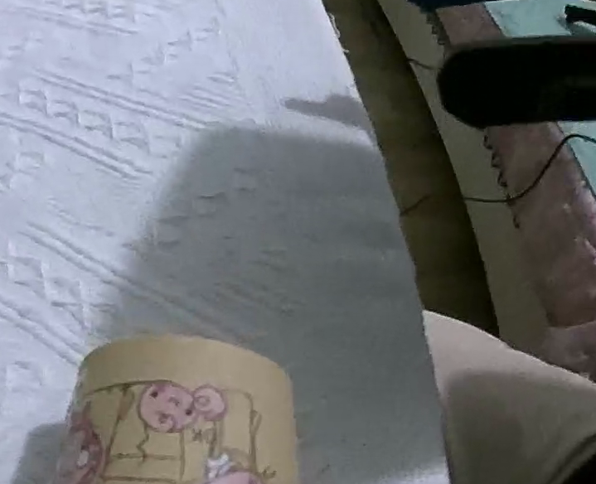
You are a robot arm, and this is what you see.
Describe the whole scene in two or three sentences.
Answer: A tan container decorated with pink cartoon figures is at the bottom of the view, in front of a pale cloth with a raised pattern. A broad shadow falls across the cloth. To the right there is a strip of brown floor, a dark object with a rounded end, a thin dark cable and some pink and pale green material.
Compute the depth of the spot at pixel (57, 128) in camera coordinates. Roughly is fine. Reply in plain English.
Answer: Roughly 8 inches from the viewpoint.
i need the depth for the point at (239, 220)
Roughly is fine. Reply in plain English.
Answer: That's 7 inches.
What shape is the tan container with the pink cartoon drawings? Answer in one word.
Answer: Cylindrical
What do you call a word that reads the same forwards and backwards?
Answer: A palindrome
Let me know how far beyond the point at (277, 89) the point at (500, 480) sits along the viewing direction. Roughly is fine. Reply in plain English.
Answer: It's 4 inches farther away.
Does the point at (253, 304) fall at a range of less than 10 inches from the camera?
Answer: yes
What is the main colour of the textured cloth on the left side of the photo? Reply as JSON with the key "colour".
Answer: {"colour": "white"}
